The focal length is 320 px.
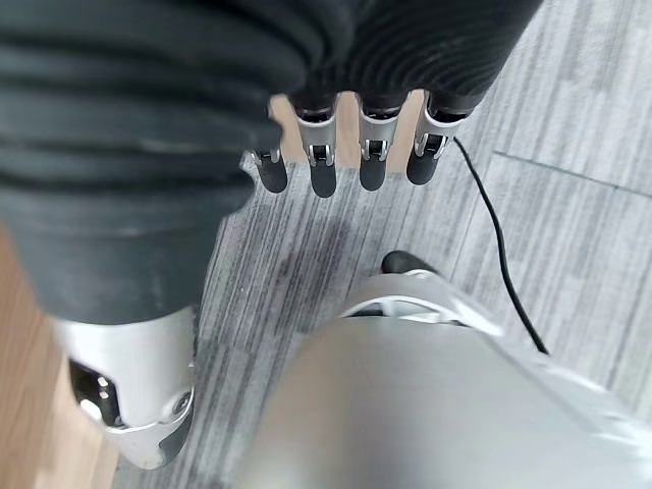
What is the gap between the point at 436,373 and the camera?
0.160 meters

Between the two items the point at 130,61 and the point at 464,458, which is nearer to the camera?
the point at 130,61

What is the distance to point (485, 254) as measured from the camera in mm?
522

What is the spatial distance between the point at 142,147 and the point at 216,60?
0.017 meters

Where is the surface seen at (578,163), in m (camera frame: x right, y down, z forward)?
(0.429, -0.154, 0.510)

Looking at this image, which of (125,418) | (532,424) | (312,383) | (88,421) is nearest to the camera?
(125,418)

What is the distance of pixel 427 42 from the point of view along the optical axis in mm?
65

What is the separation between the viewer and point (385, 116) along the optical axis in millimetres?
138

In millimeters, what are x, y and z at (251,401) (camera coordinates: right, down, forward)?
(-101, 246, 552)

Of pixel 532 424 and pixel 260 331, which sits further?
pixel 260 331

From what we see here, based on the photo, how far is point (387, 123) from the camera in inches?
5.74

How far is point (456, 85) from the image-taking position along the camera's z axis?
3.41 inches

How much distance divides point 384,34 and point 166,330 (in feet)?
0.242

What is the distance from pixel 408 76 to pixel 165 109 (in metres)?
0.058

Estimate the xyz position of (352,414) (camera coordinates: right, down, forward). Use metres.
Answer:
(0.018, 0.064, 0.132)

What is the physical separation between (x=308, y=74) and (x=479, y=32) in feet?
0.116

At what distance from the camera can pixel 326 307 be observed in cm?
54.2

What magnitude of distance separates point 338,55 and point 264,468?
138mm

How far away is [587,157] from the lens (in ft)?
1.669

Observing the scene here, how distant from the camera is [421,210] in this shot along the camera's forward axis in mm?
530

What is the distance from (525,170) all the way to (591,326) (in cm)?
27.0

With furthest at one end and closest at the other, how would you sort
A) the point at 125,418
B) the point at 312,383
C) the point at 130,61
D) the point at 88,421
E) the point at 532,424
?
the point at 88,421 → the point at 312,383 → the point at 532,424 → the point at 125,418 → the point at 130,61

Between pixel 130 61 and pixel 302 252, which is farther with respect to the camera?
pixel 302 252
